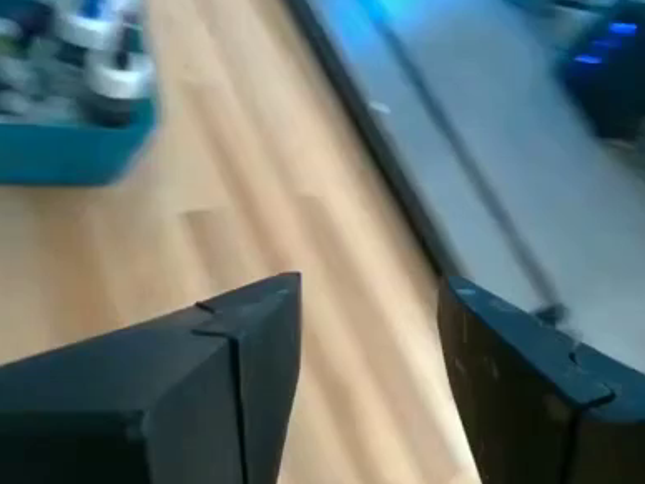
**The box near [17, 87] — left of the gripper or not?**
yes

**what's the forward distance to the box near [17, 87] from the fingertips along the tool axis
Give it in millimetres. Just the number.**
237

